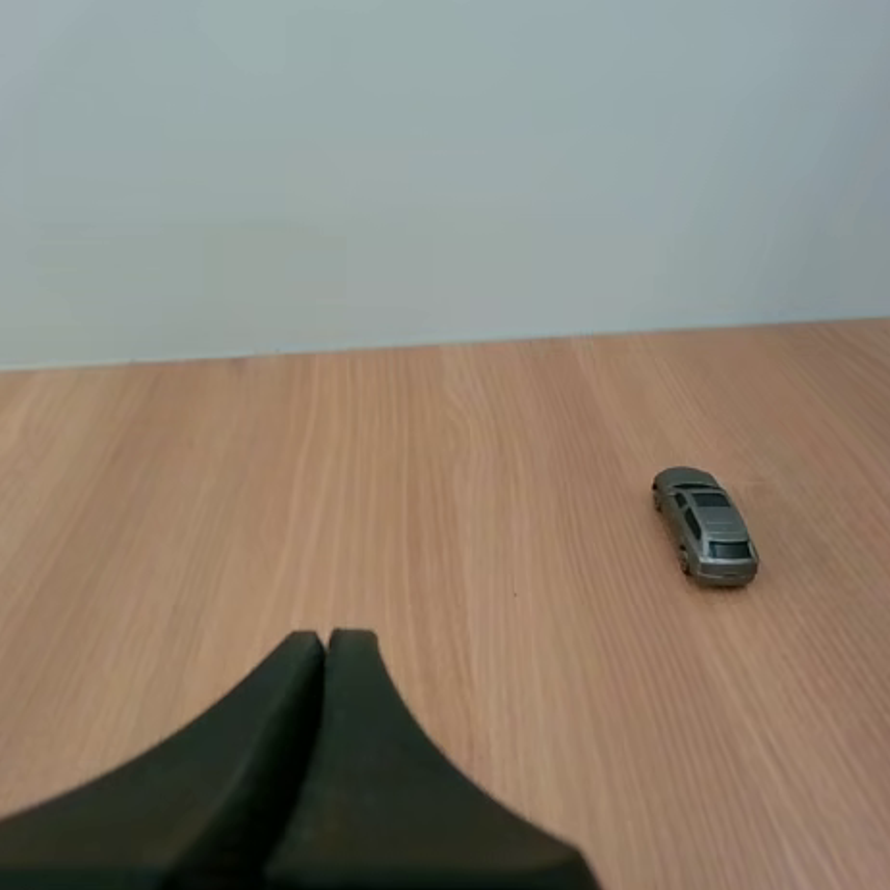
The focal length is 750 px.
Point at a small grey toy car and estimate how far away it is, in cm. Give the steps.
Pixel: (702, 526)
Endpoints: (675, 539), (739, 512)
Size in the image = √((739 - 675)² + (539 - 512)²) = 69 px
Actual size ≈ 2.8 cm
Depth = focal length · actual size / size in the image = 750 · 2.8 / 69 = 30.4 cm
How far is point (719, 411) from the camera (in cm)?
40.8
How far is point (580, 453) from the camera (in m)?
0.382
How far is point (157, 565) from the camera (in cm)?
32.7
